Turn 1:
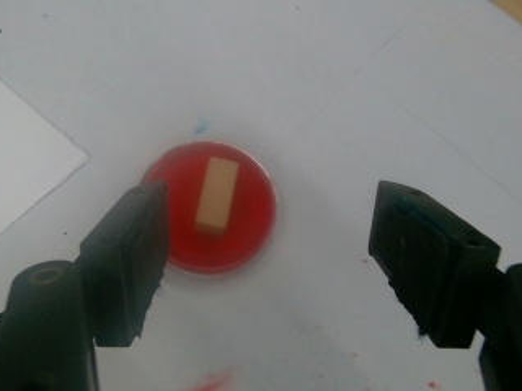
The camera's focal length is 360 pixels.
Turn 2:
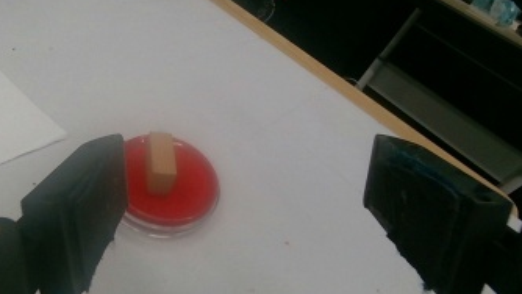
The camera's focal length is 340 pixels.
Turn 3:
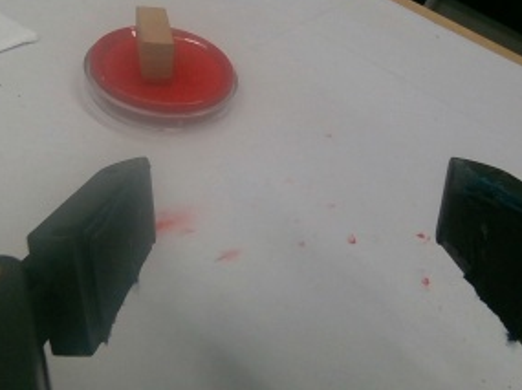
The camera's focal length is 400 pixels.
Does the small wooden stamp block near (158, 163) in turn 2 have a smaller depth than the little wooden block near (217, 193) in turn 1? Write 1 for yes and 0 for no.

0

